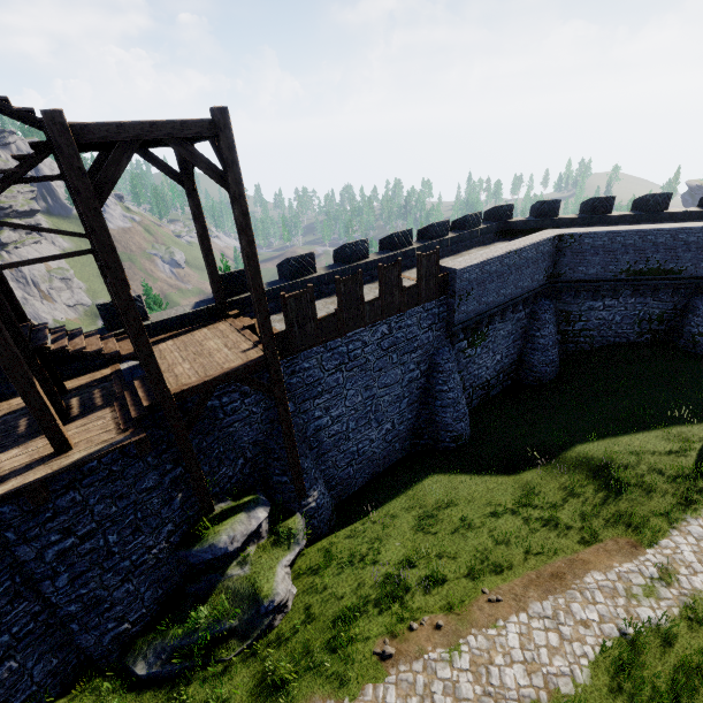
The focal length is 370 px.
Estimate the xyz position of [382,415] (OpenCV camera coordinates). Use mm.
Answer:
(1401, 2903, 16606)

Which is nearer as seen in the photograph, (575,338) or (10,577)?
(10,577)

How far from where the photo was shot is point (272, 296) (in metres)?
15.2

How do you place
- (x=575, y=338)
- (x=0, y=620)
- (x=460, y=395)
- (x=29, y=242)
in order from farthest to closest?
(x=29, y=242), (x=575, y=338), (x=460, y=395), (x=0, y=620)

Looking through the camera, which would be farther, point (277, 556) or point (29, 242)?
point (29, 242)

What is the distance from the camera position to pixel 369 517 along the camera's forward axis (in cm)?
1508

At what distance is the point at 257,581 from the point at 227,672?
7.15 feet

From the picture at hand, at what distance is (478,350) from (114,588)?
1741 centimetres

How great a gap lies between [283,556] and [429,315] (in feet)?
35.5

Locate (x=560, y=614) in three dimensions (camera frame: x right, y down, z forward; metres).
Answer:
(5.59, 7.03, 9.77)

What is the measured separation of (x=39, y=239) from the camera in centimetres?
7872

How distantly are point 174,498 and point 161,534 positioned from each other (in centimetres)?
96

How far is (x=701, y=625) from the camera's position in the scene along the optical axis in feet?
30.2

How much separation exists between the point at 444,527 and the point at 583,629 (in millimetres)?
5182

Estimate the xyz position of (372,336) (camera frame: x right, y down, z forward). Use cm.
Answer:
(81, -59, 1448)

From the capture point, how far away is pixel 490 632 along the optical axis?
963 cm

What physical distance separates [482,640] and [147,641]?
8991 mm

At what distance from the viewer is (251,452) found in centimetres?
1292

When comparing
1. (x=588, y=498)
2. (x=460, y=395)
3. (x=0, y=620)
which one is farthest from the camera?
(x=460, y=395)

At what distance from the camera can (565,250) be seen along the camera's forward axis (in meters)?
19.7

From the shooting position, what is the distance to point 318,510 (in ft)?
45.9

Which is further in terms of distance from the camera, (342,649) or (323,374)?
(323,374)

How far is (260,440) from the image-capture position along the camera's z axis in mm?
12970
